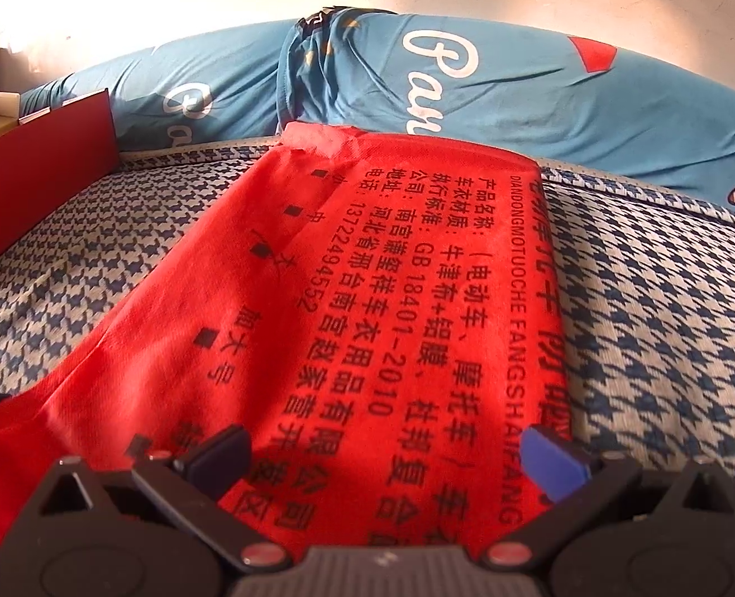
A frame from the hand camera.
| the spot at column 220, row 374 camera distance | 7 inches |
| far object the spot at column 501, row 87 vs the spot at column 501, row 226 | The spot at column 501, row 87 |
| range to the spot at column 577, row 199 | 13 inches |
